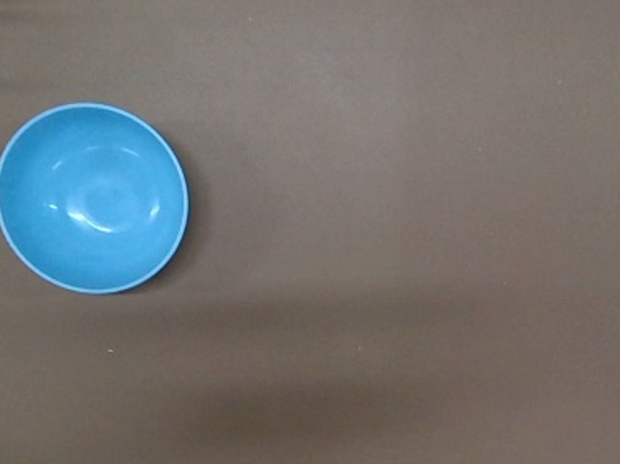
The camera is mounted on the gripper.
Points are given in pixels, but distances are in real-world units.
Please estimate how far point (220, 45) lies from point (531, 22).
24.4 cm
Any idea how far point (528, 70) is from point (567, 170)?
8.8 cm
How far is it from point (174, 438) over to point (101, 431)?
6.1 cm
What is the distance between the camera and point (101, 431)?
53.2 cm
